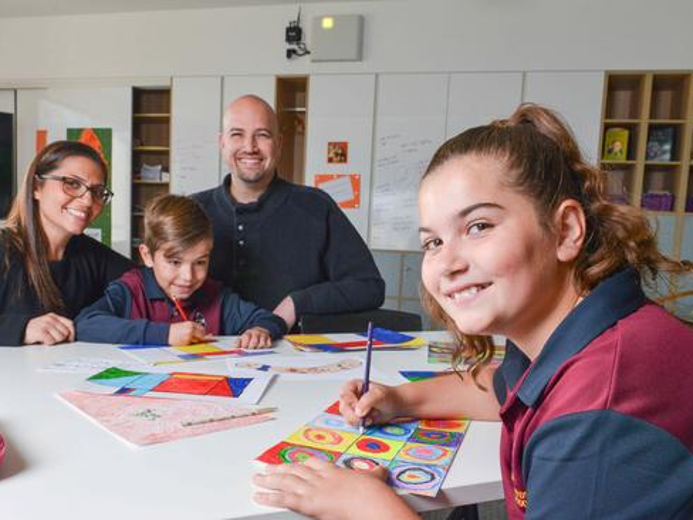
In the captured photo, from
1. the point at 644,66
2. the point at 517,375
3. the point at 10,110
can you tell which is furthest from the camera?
the point at 10,110

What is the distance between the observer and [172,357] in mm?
1281

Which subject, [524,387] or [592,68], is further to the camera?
[592,68]

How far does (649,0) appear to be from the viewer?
12.7 feet

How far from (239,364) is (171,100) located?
393 cm

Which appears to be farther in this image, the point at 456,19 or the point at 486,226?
the point at 456,19

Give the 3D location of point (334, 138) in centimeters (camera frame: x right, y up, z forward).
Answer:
(-10, 97, 436)

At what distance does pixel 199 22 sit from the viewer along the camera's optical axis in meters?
4.51

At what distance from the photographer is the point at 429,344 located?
5.06 ft

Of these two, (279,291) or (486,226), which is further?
(279,291)

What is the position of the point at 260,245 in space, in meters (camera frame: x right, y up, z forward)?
(-0.33, 0.06, 2.12)

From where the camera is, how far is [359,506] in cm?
64

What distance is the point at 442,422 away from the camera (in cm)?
95

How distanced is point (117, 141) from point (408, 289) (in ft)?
9.11

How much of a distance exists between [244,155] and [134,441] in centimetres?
147

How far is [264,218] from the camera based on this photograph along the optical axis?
2.14 meters

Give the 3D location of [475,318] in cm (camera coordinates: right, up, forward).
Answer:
(17, -8, 71)

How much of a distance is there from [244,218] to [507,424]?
157 centimetres

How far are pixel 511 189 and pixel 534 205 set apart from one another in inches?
1.5

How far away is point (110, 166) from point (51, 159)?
3263 mm

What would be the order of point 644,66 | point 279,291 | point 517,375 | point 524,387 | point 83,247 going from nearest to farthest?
point 524,387 → point 517,375 → point 83,247 → point 279,291 → point 644,66

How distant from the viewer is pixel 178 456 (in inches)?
29.8

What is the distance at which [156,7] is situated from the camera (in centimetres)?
448
